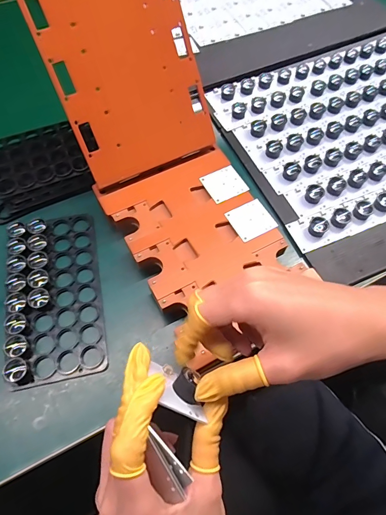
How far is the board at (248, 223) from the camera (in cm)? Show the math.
Edges: (233, 229), (268, 211)
Physical span ≈ 4.5 cm
Apparent span = √((268 - 233)² + (229 - 211)²) = 39 px
Focal length ≈ 350 px
Depth = focal length × physical span / apparent span = 350 × 4.5 / 39 = 40.4 cm
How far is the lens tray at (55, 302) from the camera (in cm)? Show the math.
Edges: (40, 218), (57, 382)
Physical span ≈ 18.4 cm
Apparent span = √((57 - 40)² + (382 - 218)²) = 165 px
Depth = focal length × physical span / apparent span = 350 × 18.4 / 165 = 39.0 cm
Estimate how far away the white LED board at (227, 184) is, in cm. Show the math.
Edges: (207, 192), (241, 177)
Physical span ≈ 4.6 cm
Apparent span = √((241 - 207)² + (192 - 177)²) = 37 px
Depth = focal length × physical span / apparent span = 350 × 4.6 / 37 = 43.5 cm
